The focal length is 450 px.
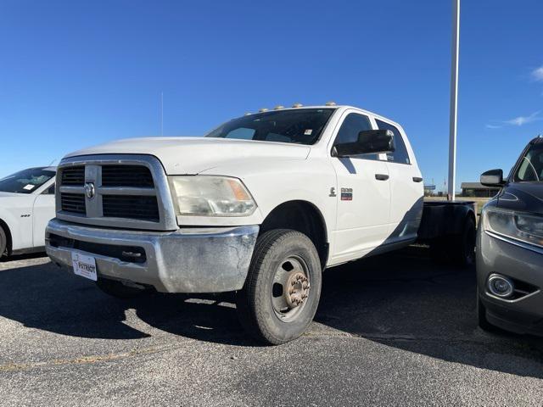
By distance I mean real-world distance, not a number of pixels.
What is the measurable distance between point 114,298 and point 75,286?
866mm

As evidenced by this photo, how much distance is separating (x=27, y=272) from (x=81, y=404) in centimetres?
417

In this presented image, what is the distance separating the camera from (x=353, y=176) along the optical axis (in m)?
4.15

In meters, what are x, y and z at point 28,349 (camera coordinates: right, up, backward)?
(-1.80, -1.08, -3.31)

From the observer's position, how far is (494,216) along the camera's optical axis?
316 cm

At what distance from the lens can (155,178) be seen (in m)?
2.96

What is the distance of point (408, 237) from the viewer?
534 centimetres

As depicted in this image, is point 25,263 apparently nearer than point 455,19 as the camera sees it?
Yes

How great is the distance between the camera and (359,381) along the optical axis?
2.80 metres

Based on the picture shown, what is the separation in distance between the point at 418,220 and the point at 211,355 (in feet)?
11.1

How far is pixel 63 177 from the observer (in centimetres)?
381

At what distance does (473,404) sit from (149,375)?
195 cm

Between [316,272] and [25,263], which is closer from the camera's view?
[316,272]

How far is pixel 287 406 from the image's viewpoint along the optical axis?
2508 millimetres

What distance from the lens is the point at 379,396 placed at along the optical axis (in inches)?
103

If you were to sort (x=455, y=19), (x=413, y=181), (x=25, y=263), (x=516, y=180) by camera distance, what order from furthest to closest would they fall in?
(x=455, y=19) > (x=25, y=263) > (x=413, y=181) > (x=516, y=180)

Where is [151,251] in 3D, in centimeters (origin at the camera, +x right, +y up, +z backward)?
(-77, -31, -288)

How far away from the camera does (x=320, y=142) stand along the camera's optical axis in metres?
4.00

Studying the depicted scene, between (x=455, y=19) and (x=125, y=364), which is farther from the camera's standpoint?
(x=455, y=19)

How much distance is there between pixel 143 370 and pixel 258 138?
8.28ft

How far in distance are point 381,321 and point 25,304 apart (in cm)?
347

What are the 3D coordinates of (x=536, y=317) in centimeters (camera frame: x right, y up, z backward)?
(165, -71, -279)

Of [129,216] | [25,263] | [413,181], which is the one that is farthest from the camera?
[25,263]
